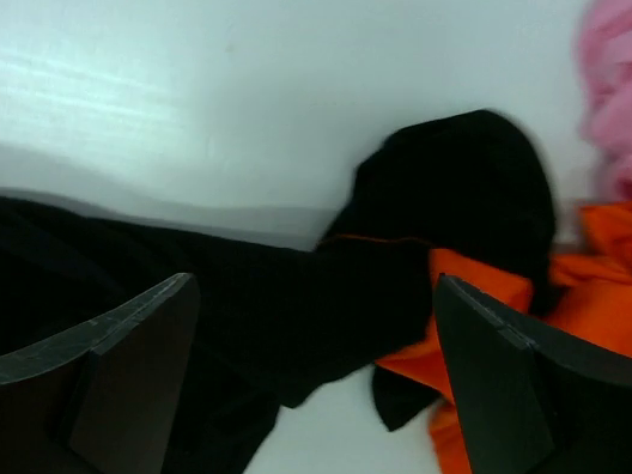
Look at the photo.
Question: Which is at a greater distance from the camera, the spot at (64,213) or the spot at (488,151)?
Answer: The spot at (488,151) is farther.

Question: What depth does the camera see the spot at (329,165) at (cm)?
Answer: It's about 27.3 centimeters away.

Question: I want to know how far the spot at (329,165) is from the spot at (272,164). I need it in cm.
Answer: Best guess: 3.4 centimeters.

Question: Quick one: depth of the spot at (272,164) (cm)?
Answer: Close to 26.6 centimeters.

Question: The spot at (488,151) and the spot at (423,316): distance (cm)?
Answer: My estimate is 10.5 centimeters.

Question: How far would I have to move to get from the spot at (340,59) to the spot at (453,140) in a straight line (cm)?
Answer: About 8.0 centimeters, straight-line.

